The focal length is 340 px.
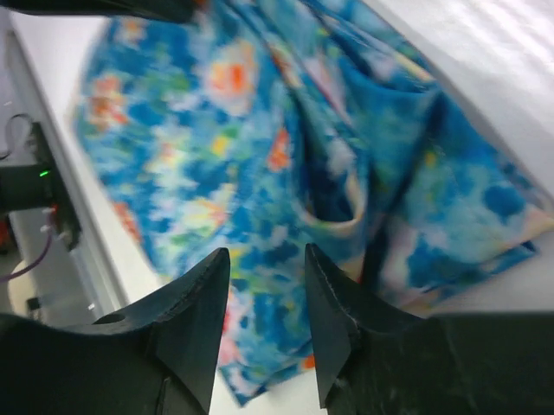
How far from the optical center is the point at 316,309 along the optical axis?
0.100 metres

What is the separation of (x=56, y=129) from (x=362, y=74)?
50.2cm

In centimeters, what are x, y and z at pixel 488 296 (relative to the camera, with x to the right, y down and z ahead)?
(6.7, 2.8, 10.8)

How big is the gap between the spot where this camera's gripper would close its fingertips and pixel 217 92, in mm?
87

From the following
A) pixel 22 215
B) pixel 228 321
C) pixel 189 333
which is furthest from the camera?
pixel 22 215

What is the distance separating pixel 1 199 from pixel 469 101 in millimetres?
524

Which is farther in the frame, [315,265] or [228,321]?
[228,321]

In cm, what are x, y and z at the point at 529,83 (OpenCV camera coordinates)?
(6.8, -3.4, 9.1)

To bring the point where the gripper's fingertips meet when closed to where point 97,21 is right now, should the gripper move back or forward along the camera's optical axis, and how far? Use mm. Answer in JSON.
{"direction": "forward", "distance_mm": 159}

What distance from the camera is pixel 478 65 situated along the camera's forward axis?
99 millimetres

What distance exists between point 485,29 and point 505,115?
2.5 cm

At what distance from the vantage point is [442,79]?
0.106 metres

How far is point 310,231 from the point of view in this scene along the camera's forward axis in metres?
0.130

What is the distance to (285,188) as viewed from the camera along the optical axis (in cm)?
13.9

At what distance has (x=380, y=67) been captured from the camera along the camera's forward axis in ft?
0.372

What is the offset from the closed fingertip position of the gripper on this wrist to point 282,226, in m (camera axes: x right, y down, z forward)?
(0.007, -0.012, -0.003)

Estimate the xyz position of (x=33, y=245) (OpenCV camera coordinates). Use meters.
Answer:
(-0.450, 0.066, 0.621)

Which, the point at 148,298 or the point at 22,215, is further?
the point at 22,215

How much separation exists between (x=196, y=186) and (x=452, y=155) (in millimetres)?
133

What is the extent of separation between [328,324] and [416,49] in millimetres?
91

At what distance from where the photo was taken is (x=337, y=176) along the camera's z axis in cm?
12.8

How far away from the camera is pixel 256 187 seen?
0.156 metres

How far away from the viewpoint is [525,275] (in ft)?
0.325

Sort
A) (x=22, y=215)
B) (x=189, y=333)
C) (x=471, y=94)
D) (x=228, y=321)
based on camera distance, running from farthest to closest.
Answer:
(x=22, y=215) → (x=228, y=321) → (x=471, y=94) → (x=189, y=333)

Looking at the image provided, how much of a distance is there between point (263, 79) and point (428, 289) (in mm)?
106

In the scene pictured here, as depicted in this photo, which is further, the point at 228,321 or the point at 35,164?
the point at 35,164

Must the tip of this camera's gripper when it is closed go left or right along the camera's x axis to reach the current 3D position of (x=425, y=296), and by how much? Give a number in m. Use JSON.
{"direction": "right", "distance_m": 0.056}
